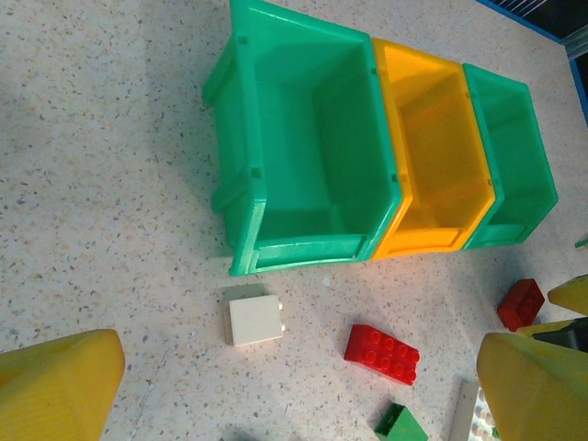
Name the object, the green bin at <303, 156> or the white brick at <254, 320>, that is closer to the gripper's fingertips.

white brick

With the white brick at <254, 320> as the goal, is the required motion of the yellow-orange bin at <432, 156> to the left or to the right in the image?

left

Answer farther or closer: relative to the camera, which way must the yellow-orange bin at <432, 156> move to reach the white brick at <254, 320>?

closer

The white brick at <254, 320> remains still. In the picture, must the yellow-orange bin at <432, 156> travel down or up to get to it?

down

